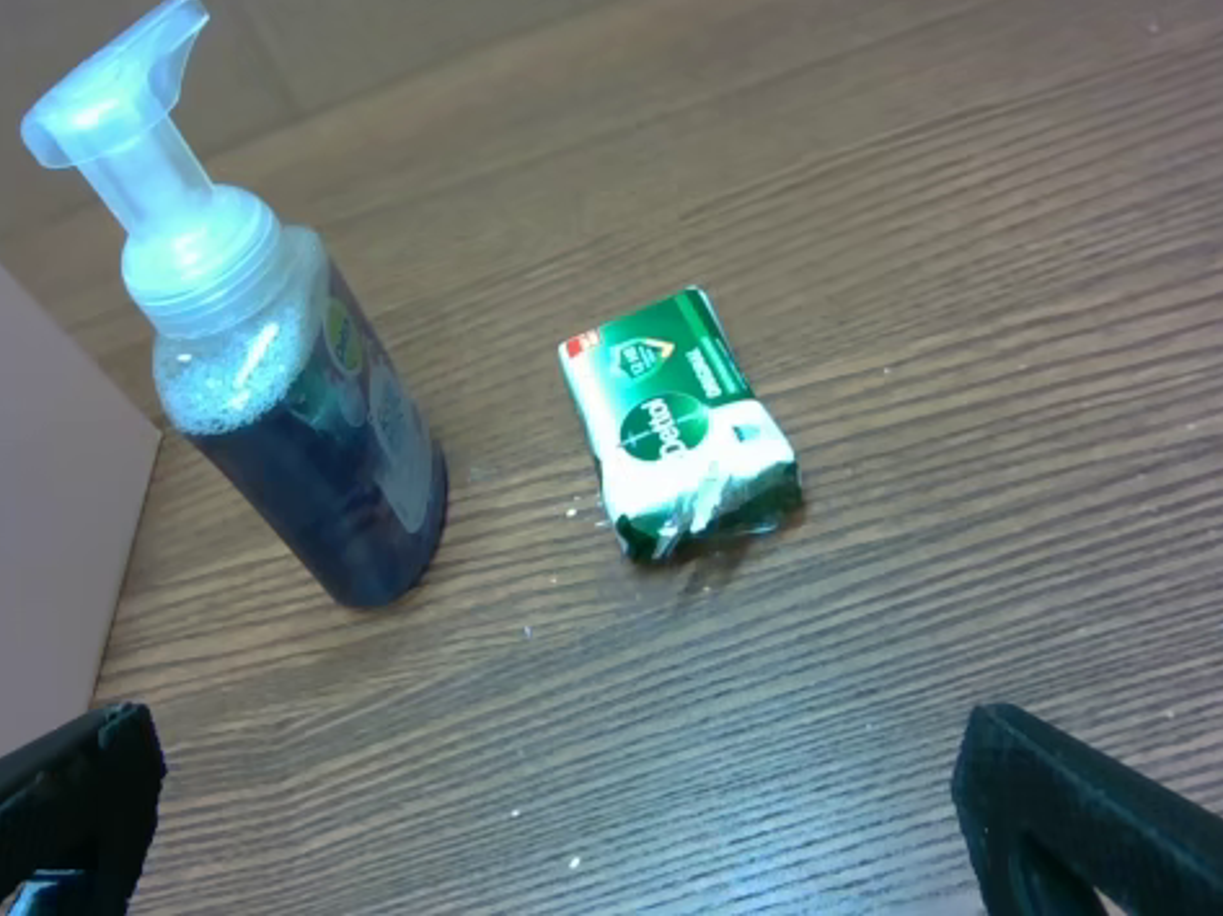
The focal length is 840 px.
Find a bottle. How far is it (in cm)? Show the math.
Pixel: (280, 389)
Opposite edges: (101, 53), (393, 599)
Size in pixels = √((393 - 101)² + (599 - 53)²) = 619 px
True size ≈ 16.9 cm
Distance = focal length · true size / size in pixels = 840 · 16.9 / 619 = 22.9 cm
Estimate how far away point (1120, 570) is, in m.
0.21
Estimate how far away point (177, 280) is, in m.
0.20
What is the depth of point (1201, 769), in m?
0.18
